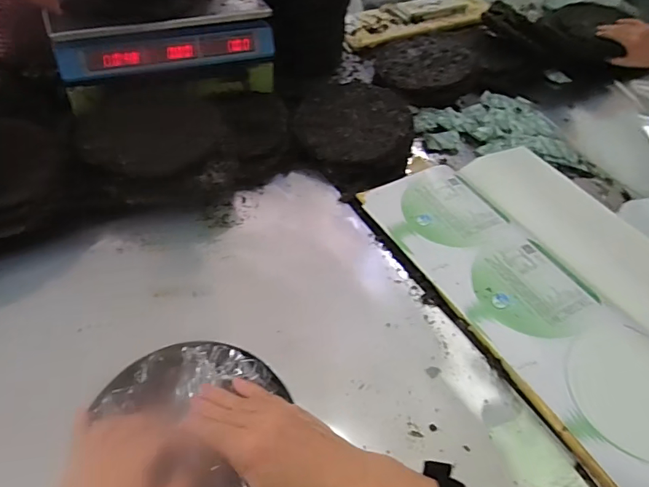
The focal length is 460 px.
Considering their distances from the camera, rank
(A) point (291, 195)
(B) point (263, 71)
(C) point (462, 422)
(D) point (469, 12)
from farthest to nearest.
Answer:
1. (D) point (469, 12)
2. (B) point (263, 71)
3. (A) point (291, 195)
4. (C) point (462, 422)

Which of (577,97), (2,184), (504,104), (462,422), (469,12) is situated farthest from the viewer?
(469,12)

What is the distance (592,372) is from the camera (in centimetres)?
51.5

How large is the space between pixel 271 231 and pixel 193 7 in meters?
0.406

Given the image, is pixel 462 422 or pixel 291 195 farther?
pixel 291 195

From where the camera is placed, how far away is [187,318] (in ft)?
1.837

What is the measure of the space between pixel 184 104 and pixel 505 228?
561mm

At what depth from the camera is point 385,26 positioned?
120.5cm

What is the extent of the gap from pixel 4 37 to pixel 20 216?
587mm

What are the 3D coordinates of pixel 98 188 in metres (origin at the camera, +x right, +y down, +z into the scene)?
(-0.314, -0.076, 0.638)

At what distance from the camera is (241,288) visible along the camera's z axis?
59.2cm

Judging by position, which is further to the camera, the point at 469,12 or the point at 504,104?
the point at 469,12

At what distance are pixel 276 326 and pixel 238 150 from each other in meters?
0.313

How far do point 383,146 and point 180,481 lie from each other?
1.939 ft

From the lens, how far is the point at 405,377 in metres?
0.528

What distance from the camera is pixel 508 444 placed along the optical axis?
47.8cm

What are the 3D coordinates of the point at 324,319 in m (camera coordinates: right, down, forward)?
(0.000, 0.095, 0.573)

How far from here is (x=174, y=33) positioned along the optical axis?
74.2cm

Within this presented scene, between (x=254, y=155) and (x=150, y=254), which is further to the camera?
(x=254, y=155)

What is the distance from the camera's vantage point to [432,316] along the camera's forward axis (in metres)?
0.585

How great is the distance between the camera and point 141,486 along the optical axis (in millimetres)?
313

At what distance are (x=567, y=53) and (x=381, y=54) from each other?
1.461 feet

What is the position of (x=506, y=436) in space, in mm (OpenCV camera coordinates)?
(191, 202, 482)
